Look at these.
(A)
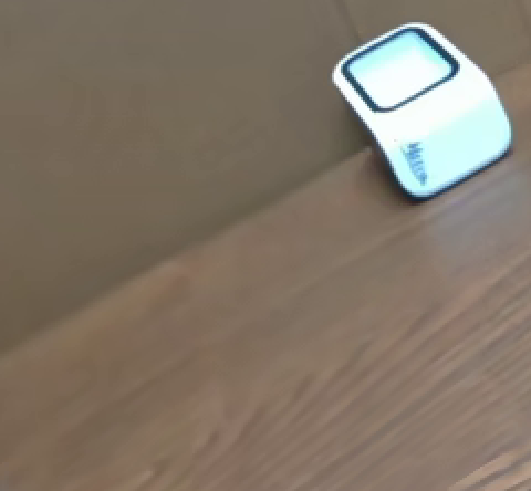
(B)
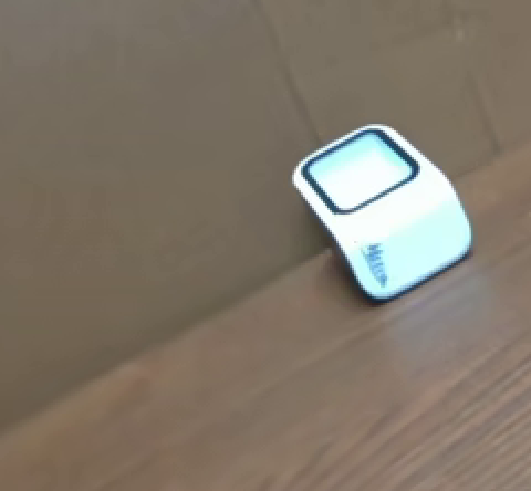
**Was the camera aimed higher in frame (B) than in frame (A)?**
yes

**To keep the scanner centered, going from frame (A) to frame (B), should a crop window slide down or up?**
down

